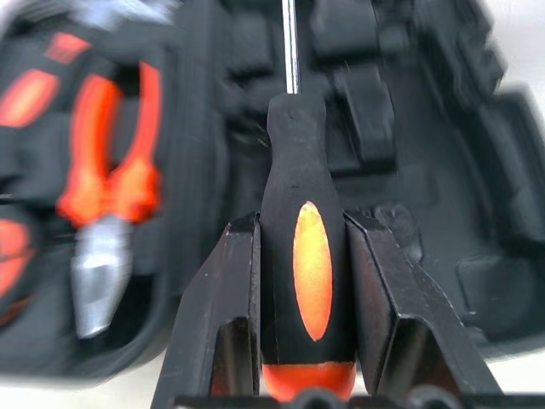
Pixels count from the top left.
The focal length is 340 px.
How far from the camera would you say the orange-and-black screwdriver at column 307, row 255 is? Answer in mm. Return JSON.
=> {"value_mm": 75}
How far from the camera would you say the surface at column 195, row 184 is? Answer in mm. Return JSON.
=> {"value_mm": 146}
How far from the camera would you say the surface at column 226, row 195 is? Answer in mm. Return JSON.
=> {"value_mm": 147}
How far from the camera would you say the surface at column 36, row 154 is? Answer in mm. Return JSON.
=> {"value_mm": 166}
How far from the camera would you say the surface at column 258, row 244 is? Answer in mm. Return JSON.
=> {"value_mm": 73}
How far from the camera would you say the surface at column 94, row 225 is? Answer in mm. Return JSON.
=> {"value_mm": 144}
